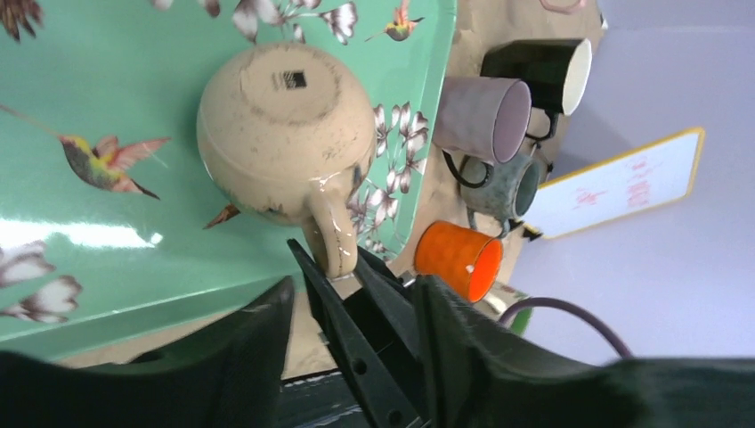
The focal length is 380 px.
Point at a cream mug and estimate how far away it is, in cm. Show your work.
Position in the image: (287, 118)
Opposite edges: (198, 140), (368, 169)
Apparent span = √((368 − 198)² + (169 − 140)²) = 172 px
True span ≈ 9.0 cm
Distance = focal length × true span ÷ apparent span = 380 × 9.0 ÷ 172 = 19.9 cm
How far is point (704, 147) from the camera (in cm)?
73.6
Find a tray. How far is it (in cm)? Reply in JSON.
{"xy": [118, 269], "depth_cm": 23.7}
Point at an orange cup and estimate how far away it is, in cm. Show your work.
Position in the image: (459, 254)
Opposite edges: (417, 245), (496, 274)
Apparent span = √((496 − 417)² + (274 − 245)²) = 84 px
True span ≈ 11.3 cm
Distance = focal length × true span ÷ apparent span = 380 × 11.3 ÷ 84 = 51.1 cm
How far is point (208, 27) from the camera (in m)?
0.232
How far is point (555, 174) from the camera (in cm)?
87.0
